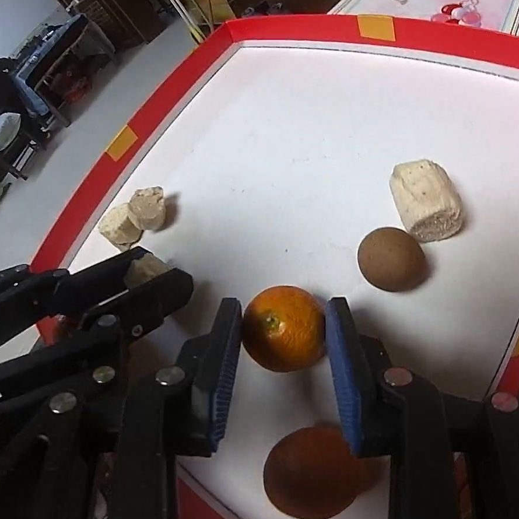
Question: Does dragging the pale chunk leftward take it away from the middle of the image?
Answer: no

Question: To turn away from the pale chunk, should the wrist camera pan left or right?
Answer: left

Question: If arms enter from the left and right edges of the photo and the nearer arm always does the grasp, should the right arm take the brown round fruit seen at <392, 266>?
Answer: yes

